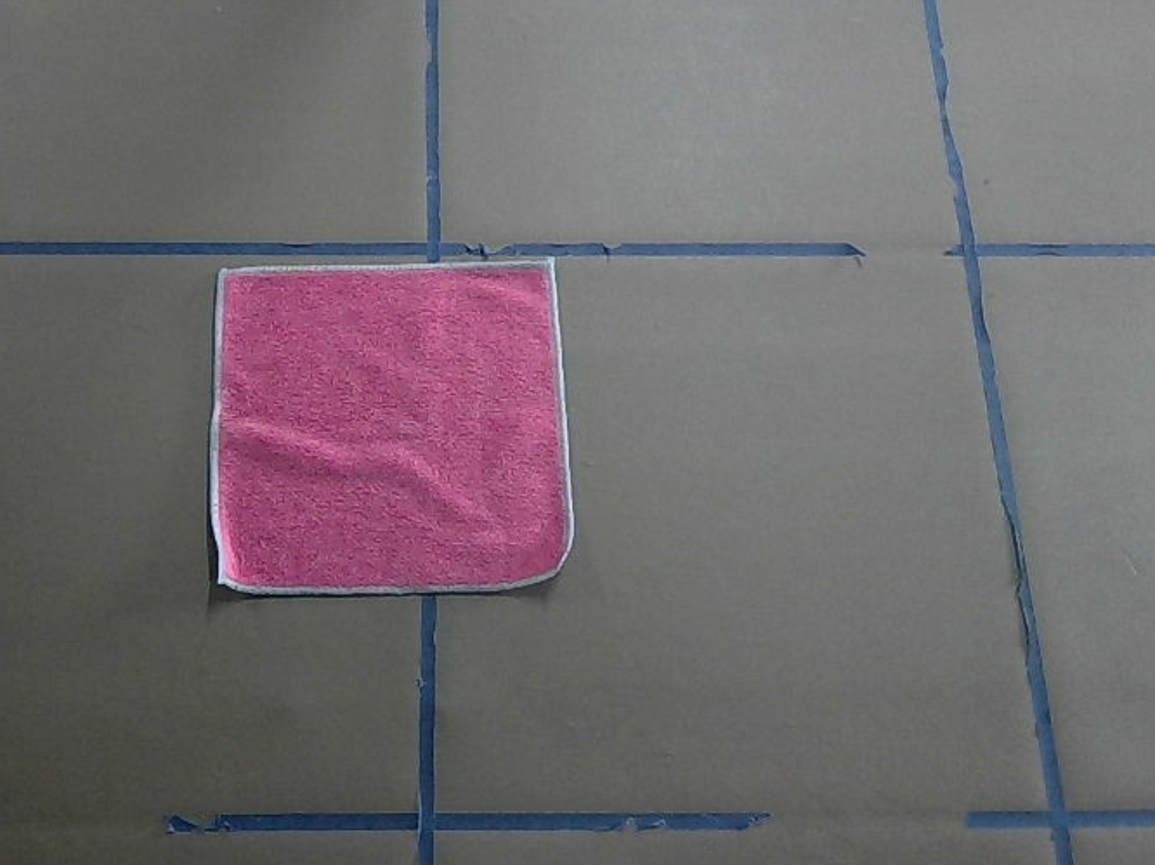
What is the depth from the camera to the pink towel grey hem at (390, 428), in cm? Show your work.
Edges: (387, 264), (394, 593)
True span ≈ 24.1 cm
Span in the image = √((394 - 387)² + (593 - 264)²) = 329 px
Focal length ≈ 1210 px
Depth = focal length · true span / span in the image = 1210 · 24.1 / 329 = 88.6 cm
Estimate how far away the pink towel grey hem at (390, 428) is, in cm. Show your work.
Edges: (213, 432), (568, 425)
True span ≈ 24.8 cm
Span in the image = √((568 - 213)² + (432 - 425)²) = 355 px
Depth = focal length · true span / span in the image = 1210 · 24.8 / 355 = 84.5 cm
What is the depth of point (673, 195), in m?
0.92
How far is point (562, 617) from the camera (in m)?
0.80
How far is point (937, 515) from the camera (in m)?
0.83
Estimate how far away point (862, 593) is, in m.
0.81
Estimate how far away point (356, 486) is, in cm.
82.7
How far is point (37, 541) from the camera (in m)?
0.82
